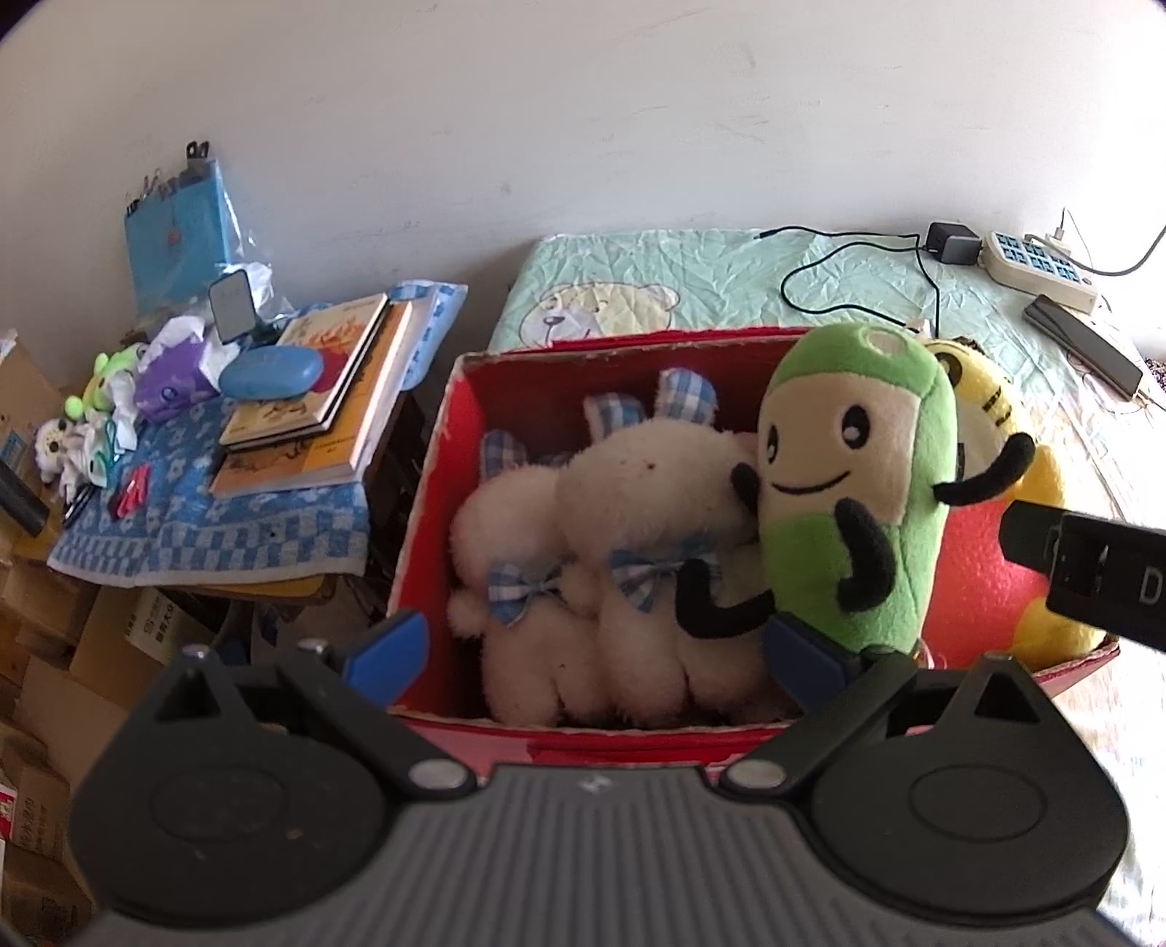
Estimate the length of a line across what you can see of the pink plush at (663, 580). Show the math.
Real size ~ 11.3 cm
Opposite edges: (647, 419), (678, 715)
Size in pixels = sqrt((678 - 647)**2 + (715 - 419)**2) = 298 px
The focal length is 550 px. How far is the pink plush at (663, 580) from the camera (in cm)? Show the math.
Distance from the camera = focal length * real size / size in pixels = 550 * 11.3 / 298 = 20.9 cm
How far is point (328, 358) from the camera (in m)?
0.49
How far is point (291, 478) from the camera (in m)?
0.43
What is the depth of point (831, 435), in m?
0.16
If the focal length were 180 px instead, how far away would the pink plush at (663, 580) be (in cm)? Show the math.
Distance from the camera = focal length * real size / size in pixels = 180 * 11.3 / 298 = 6.8 cm
